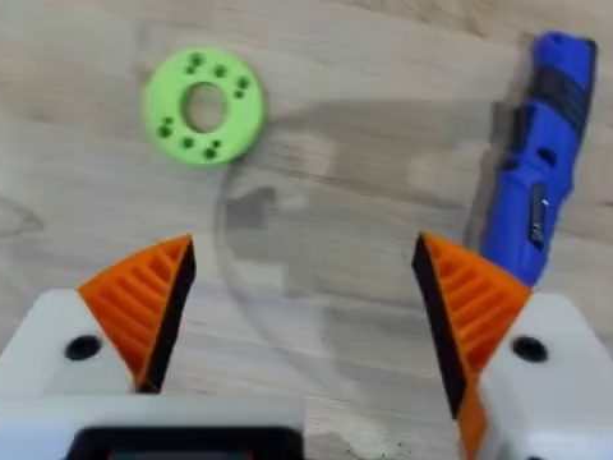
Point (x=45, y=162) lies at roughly 369 mm from the camera.
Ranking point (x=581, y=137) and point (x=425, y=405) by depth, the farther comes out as point (x=425, y=405).
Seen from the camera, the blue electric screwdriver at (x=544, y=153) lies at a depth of 346 mm.
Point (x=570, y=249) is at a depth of 395 mm.
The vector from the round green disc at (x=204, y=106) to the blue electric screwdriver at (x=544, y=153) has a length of 258 mm.
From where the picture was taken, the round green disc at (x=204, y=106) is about 363 mm away.
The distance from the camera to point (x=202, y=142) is 350 mm.
